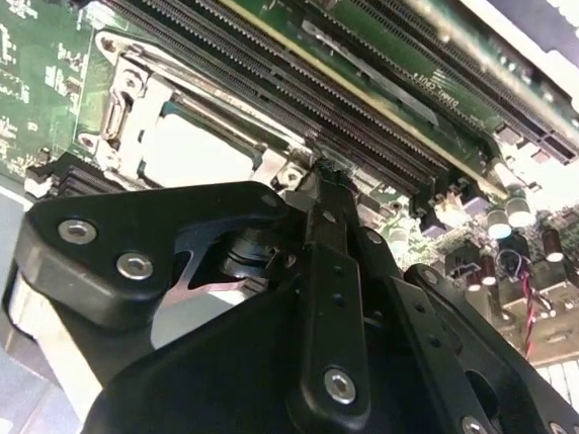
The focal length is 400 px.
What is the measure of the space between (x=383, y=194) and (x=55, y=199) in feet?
0.40

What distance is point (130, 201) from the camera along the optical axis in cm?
8.5

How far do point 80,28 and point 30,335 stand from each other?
0.367 ft

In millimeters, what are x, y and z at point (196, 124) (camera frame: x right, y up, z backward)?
(-35, 35, -152)

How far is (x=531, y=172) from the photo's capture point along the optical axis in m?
0.14

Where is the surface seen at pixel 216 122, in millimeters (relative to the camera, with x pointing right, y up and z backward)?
(-28, 36, -152)

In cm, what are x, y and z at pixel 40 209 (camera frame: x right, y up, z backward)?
(-4.4, 0.1, -7.2)

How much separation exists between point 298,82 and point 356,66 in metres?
0.03

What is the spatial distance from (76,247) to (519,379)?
92 millimetres

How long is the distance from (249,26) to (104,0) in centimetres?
4.8

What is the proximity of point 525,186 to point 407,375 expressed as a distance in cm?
10.5

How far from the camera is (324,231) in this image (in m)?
0.11

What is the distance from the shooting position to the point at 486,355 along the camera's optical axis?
9.3cm

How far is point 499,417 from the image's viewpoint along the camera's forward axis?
84 millimetres

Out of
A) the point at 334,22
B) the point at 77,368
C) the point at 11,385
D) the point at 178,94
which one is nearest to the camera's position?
the point at 77,368

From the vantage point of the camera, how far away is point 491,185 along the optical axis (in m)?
0.13

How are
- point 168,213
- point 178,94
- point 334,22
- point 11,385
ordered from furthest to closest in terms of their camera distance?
point 11,385 → point 178,94 → point 334,22 → point 168,213

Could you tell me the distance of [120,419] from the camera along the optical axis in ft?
0.17

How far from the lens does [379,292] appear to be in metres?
0.10

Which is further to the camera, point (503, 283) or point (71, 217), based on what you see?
point (503, 283)

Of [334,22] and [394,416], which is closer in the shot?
[394,416]

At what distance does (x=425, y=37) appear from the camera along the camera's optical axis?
0.349 ft

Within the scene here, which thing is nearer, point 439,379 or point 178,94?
point 439,379
